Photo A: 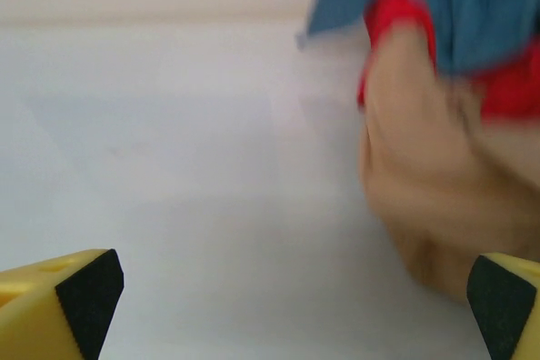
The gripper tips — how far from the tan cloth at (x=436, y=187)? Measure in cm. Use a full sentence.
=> From the fingertips, the distance to the tan cloth at (x=436, y=187) comes to 8.5 cm.
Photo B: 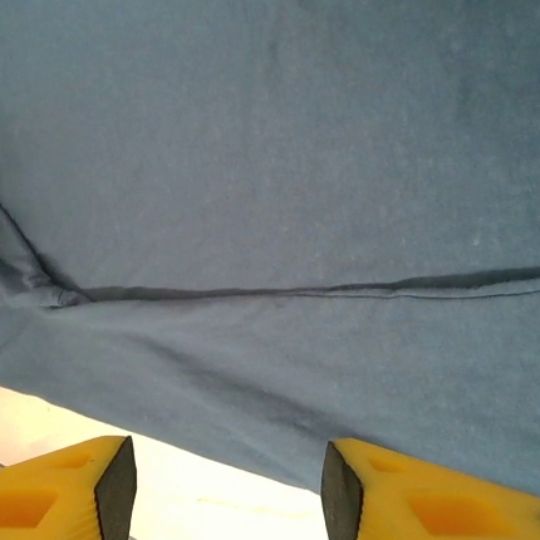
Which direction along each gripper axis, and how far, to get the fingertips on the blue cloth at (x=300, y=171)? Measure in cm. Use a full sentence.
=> The move that takes the tool tip to the blue cloth at (x=300, y=171), in its own frame, is 3.2 cm to the right, 1.9 cm up and 14.7 cm forward.
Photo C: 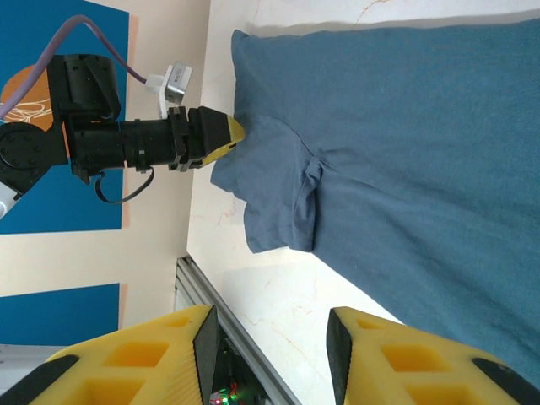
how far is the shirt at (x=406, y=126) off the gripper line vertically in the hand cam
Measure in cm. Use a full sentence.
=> In the wrist camera image, the vertical offset of the shirt at (x=406, y=126) from the gripper's pointing line is 1.1 cm up.
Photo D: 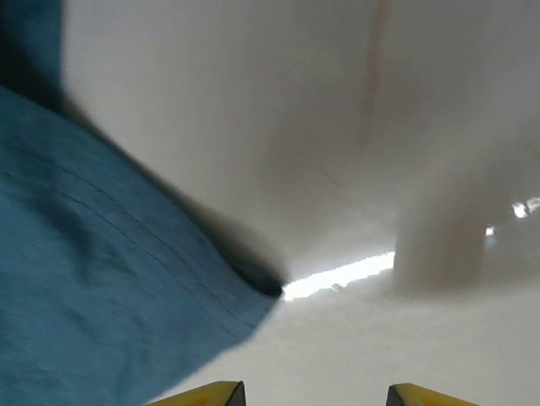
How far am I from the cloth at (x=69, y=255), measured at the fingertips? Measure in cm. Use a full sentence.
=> From the end effector fingertips to the cloth at (x=69, y=255) it is 8.3 cm.
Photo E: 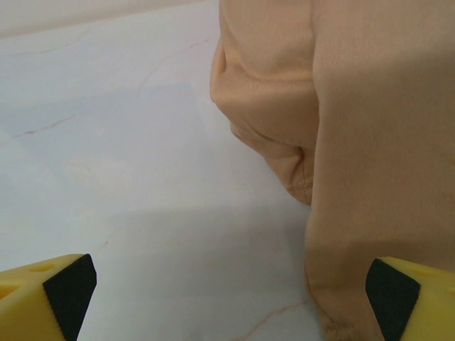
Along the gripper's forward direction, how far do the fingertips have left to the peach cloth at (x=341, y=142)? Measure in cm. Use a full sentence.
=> The axial distance from the jaws to the peach cloth at (x=341, y=142) is 1.2 cm.
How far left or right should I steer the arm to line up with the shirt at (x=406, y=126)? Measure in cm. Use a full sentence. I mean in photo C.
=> To be in line with the shirt at (x=406, y=126), the fingertips should slide 10.2 cm to the right.
